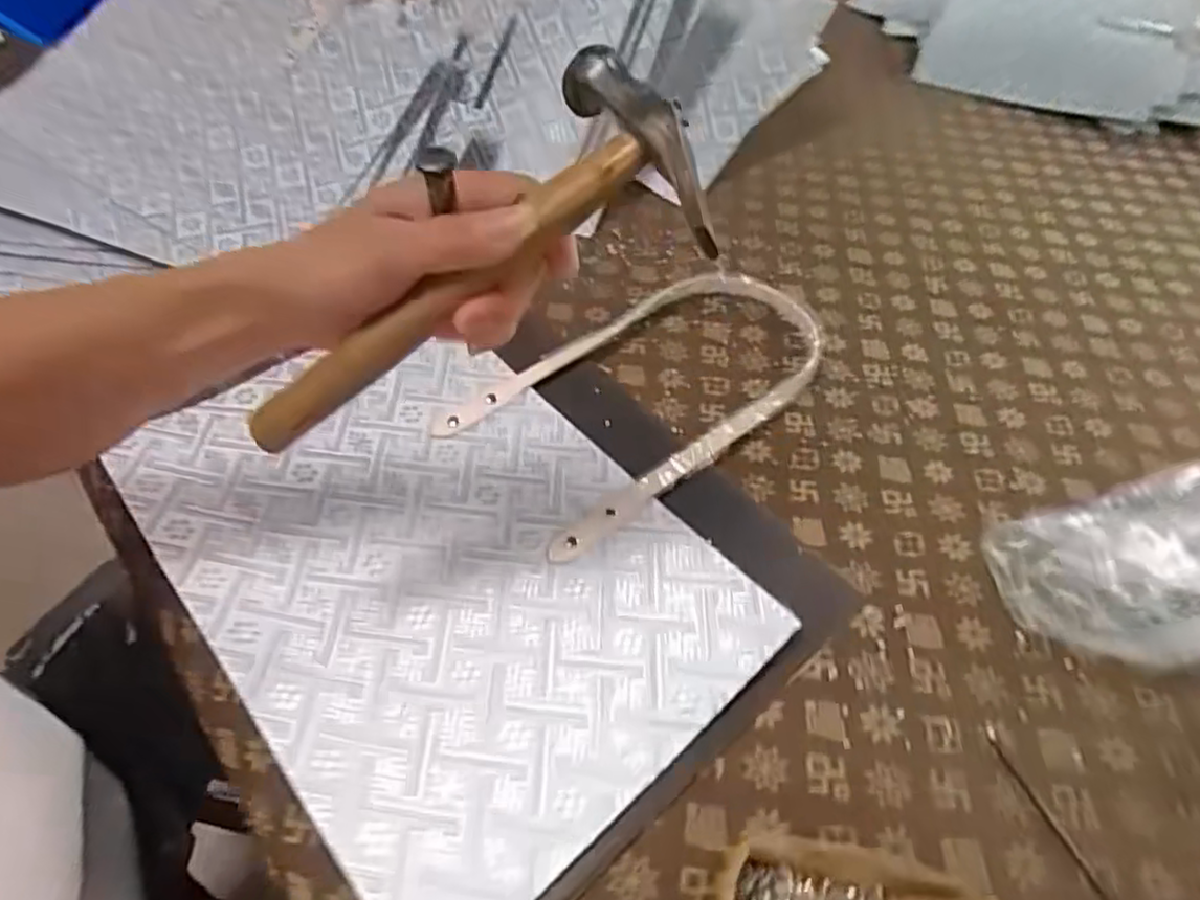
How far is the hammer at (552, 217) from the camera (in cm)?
33.8
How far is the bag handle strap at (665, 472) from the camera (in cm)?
57.6
